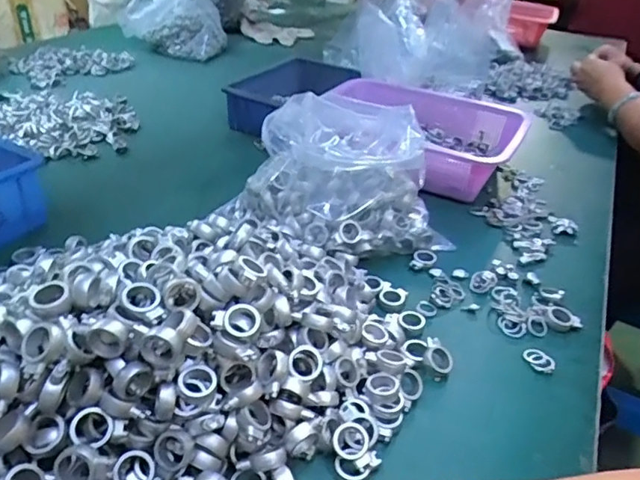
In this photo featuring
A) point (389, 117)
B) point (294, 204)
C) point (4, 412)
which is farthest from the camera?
point (389, 117)

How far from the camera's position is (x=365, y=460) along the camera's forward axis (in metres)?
0.375

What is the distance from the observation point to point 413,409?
1.431 ft

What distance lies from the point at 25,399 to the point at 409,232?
41.0cm

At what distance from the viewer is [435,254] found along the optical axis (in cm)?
60.8

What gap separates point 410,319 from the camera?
0.515 metres

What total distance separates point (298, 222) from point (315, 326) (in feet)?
0.634

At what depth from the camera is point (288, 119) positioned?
537mm

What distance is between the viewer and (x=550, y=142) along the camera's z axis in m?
0.903

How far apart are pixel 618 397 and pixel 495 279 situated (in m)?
0.707

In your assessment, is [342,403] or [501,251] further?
[501,251]

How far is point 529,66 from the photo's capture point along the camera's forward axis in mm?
1028

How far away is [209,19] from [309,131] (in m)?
0.844

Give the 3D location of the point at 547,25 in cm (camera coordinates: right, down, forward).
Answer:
(48.8, -46.0, 113.9)

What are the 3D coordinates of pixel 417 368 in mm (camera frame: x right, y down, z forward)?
(87, 114, 468)

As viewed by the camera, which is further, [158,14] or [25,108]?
[158,14]

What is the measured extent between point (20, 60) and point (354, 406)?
1.019m

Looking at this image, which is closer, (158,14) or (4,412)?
(4,412)

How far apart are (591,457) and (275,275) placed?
281 millimetres

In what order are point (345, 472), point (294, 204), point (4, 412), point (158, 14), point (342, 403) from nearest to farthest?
point (4, 412)
point (345, 472)
point (342, 403)
point (294, 204)
point (158, 14)

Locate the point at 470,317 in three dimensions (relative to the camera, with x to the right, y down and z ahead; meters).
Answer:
(0.153, 0.078, 0.532)

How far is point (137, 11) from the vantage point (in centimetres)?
115.2

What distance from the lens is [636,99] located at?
804mm
